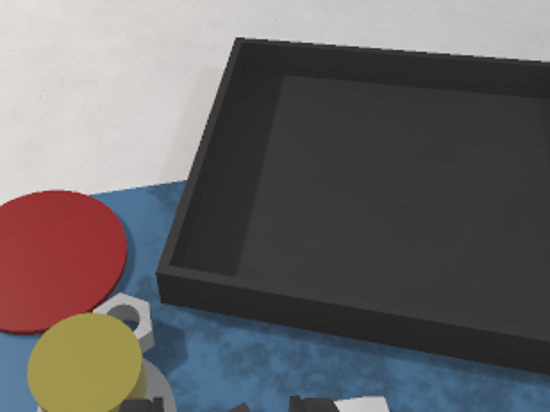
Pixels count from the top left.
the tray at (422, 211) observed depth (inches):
13.2
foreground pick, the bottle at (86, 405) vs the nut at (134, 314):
bottle
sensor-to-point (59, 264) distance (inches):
11.8
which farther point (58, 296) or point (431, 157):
point (431, 157)
